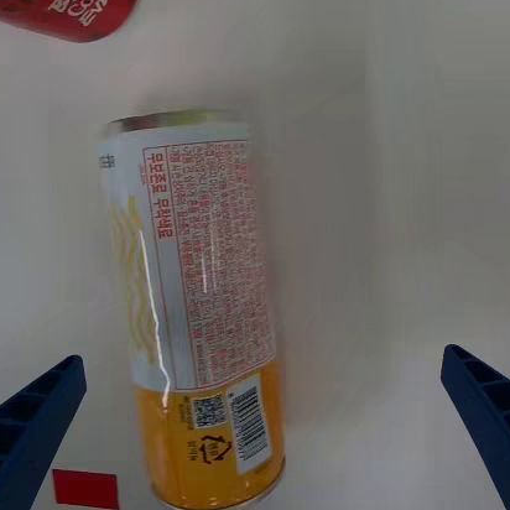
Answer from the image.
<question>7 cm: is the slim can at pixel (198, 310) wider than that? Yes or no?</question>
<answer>no</answer>
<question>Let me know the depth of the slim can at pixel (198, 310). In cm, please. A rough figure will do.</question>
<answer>15 cm, roughly.</answer>
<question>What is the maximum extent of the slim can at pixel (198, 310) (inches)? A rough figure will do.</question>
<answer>5 in.</answer>
